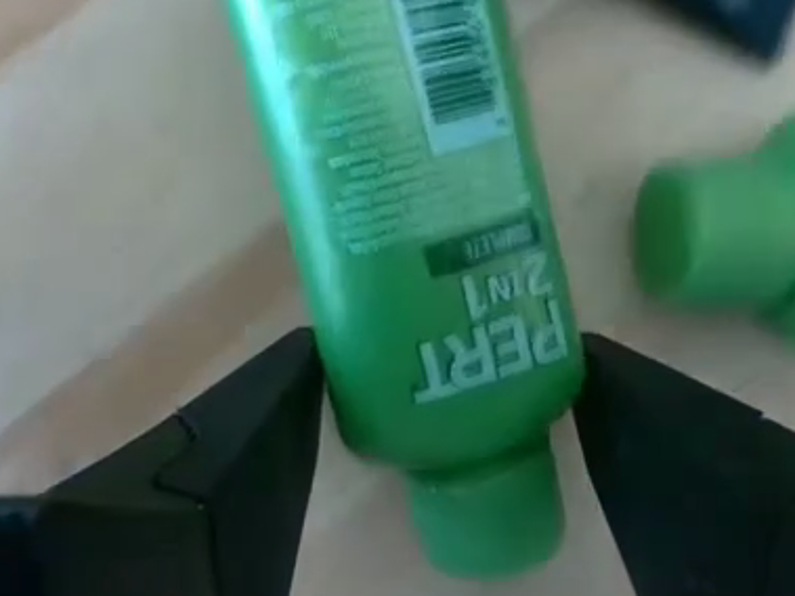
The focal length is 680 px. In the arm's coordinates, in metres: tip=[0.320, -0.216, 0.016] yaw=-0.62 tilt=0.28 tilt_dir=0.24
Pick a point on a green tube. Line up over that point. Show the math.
Green tube: at (412, 171)
Going straight down, the gripper lands at: (448, 357)
Offset right in the image ≈ -0.011 m
Offset up in the image ≈ 0.030 m
Image right, in the arm's axes = (cos(yaw), sin(yaw)) = (cos(-0.62), sin(-0.62)) = (0.814, -0.581)
Image up, in the arm's axes = (-sin(yaw), cos(yaw)) = (0.581, 0.814)
Move = offset right × image right + offset up × image up = -0.011 × (0.814, -0.581) + 0.030 × (0.581, 0.814) = (0.008, 0.031) m
Goal = tip + move = (0.320, -0.216) + (0.008, 0.031) = (0.328, -0.185) m
Distance to move = √(0.008² + 0.031²) = 0.032 m
Lined up before moving (within 0.02 m)? 0.032 ≥ 0.02, so no
